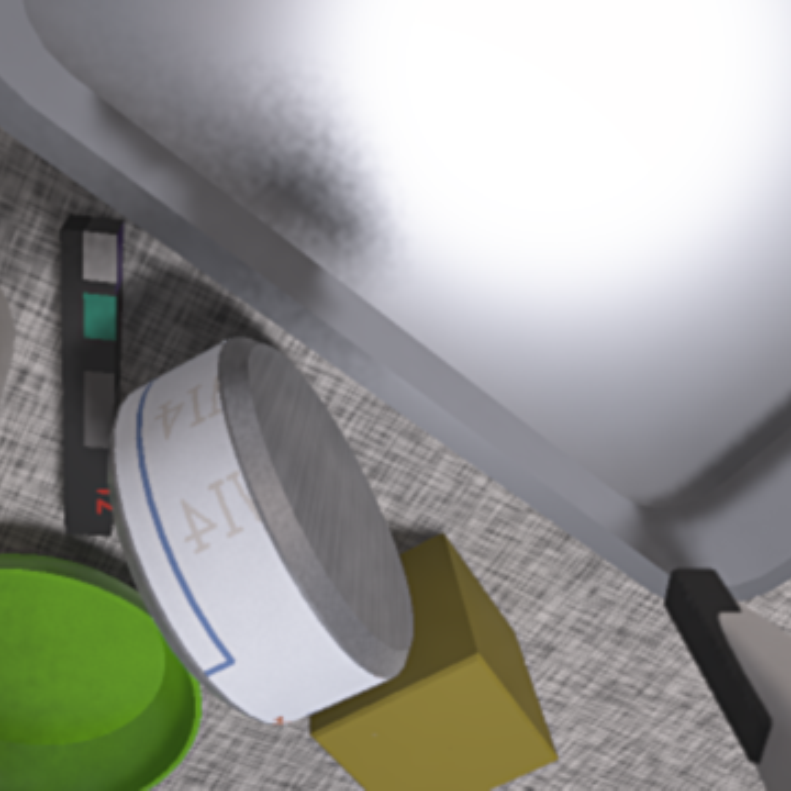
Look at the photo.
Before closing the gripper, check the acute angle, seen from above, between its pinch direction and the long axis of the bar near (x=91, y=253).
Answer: ~82 deg
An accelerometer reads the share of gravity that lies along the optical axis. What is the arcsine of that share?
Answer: ~60 deg
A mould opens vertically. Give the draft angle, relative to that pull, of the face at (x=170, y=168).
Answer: ~0 deg
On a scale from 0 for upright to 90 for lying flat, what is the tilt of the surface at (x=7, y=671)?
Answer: ~90 deg
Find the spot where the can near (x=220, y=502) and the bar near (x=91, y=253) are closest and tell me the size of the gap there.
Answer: ~1.1 centimetres
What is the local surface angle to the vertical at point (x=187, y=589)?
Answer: ~62 deg
